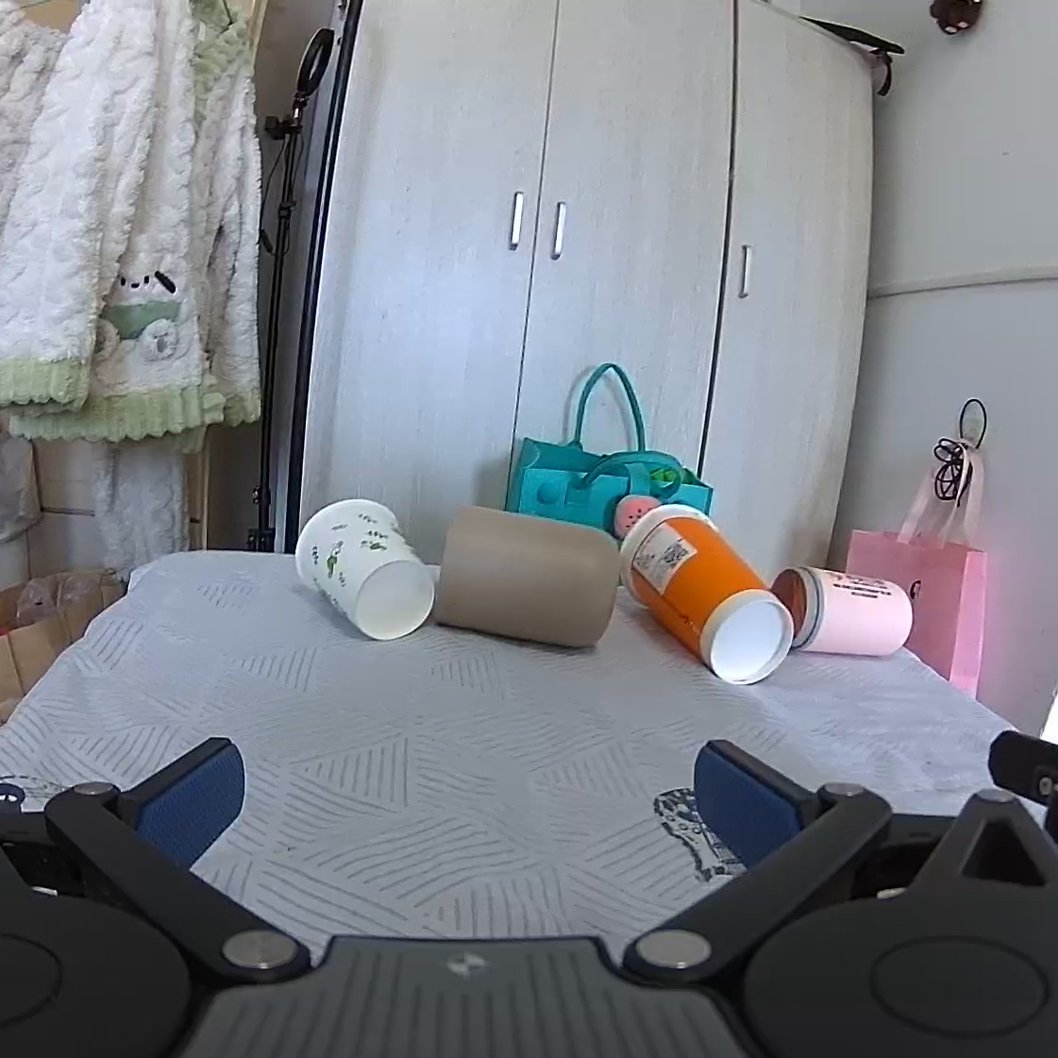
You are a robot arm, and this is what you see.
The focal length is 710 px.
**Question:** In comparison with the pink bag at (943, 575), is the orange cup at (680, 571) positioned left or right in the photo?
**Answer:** left

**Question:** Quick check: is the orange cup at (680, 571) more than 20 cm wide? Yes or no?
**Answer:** no

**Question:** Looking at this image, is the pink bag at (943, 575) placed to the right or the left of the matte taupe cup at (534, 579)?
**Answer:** right

